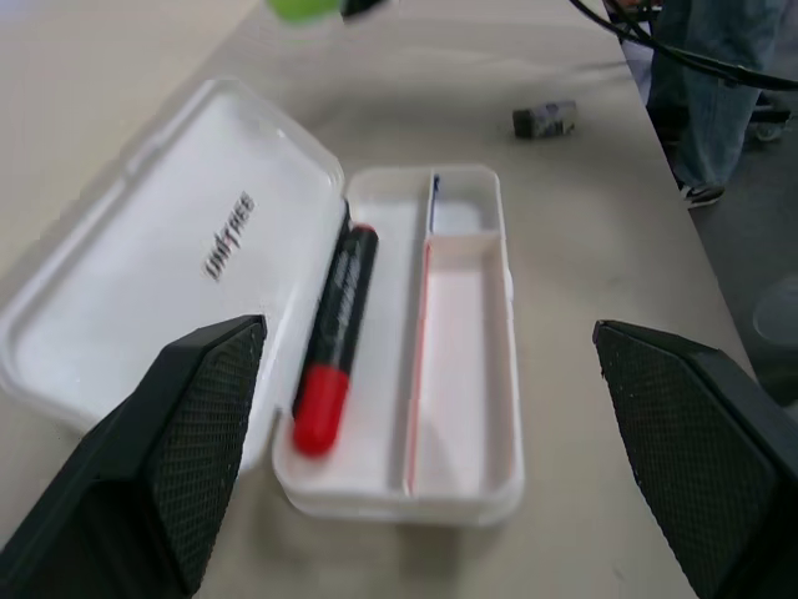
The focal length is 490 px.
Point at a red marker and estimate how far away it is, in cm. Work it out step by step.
Location: (319, 408)
Opposite edges: (314, 336), (355, 345)
Span in the image = sqrt((355 - 314)**2 + (345 - 336)**2) = 42 px
Real span ~ 1.6 cm
Distance from the camera = focal length * real span / span in the image = 490 * 1.6 / 42 = 18.7 cm
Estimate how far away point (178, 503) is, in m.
0.06
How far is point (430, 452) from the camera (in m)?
0.17
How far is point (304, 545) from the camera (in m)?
0.16
